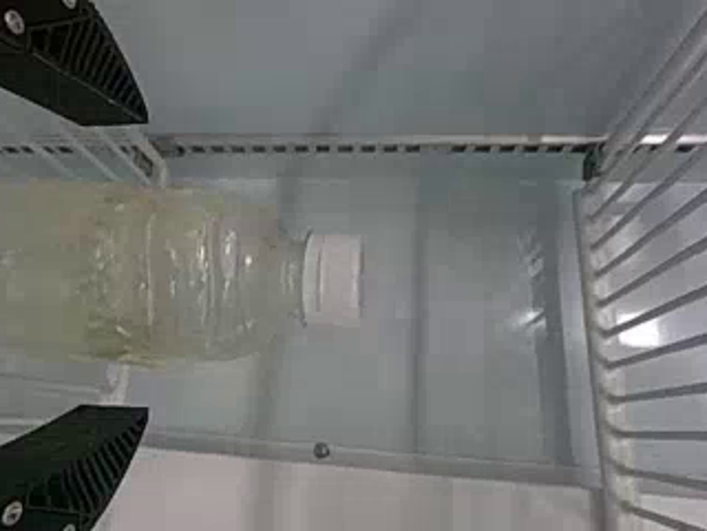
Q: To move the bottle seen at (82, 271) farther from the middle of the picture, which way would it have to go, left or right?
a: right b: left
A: b
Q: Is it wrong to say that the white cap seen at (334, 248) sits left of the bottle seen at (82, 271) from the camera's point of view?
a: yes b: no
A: a
